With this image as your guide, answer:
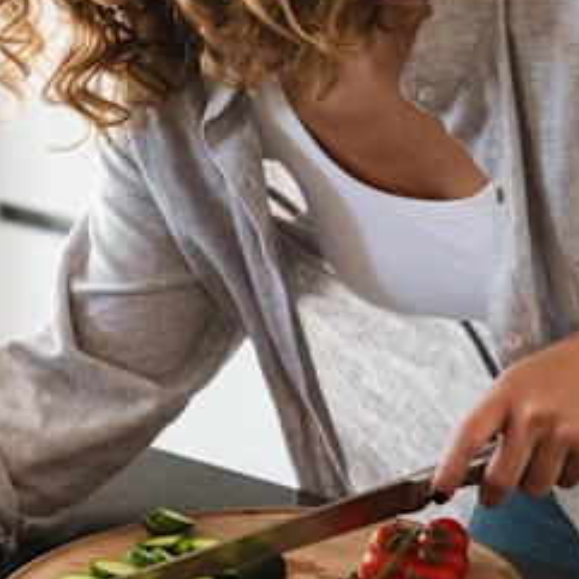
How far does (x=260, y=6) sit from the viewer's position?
5.05ft

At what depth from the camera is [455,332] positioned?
181cm

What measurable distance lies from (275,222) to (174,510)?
0.92ft

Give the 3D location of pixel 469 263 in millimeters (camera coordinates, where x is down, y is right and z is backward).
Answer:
(-19, 132, -1709)

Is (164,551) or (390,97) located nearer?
(164,551)

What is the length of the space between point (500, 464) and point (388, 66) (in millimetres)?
380

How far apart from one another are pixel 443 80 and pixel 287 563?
0.37 metres

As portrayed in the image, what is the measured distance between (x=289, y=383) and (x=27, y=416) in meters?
0.27

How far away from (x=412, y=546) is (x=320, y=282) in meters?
0.48

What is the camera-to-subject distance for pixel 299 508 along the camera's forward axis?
1.54 m

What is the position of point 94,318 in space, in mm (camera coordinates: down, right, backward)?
(21, -140, -1662)

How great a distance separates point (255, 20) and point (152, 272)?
225 mm

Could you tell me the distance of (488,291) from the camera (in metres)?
1.68

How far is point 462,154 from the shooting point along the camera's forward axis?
1.72 metres

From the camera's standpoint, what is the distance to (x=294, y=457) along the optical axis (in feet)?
5.98

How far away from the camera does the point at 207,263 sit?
1.70m

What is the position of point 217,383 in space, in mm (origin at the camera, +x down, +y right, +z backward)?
(136, -105, -3383)

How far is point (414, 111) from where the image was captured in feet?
5.63

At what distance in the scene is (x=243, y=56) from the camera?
1.59 meters

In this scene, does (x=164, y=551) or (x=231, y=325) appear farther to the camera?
(x=231, y=325)
